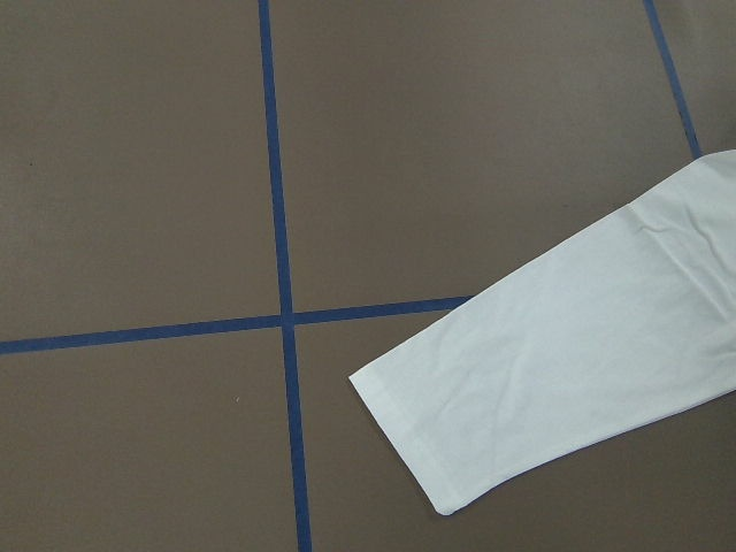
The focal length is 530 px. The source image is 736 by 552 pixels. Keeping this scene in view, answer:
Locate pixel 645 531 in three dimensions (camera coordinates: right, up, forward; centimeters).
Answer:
(21.5, -19.6, 41.3)

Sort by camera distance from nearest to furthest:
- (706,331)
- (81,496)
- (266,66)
(81,496) < (706,331) < (266,66)

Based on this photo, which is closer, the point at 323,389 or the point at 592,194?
the point at 323,389

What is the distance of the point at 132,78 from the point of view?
49.0 cm

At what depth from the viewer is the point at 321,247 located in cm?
45.8

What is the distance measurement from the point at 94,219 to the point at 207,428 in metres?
0.20

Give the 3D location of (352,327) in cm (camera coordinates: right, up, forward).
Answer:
(-1.3, -4.0, 44.1)

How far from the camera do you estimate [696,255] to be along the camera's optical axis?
47.8 cm

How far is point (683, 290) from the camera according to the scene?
468mm

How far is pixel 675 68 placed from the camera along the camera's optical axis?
53.5 cm

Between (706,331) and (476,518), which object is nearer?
(476,518)

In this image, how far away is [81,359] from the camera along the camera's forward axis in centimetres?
42.0

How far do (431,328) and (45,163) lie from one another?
36.1cm

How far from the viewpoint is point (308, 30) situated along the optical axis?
1.697 feet

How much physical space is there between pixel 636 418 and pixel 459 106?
0.32 m

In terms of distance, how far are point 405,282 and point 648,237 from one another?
0.737ft

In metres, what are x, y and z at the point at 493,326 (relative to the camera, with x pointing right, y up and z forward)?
(0.105, -0.039, 0.450)

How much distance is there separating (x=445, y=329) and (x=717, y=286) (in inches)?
9.73

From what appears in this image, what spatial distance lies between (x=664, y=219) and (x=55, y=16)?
0.60m

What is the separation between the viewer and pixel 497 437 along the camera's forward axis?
42.4 cm

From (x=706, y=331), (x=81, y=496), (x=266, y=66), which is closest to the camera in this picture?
(x=81, y=496)

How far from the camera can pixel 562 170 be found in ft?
1.62

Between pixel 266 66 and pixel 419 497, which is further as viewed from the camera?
pixel 266 66
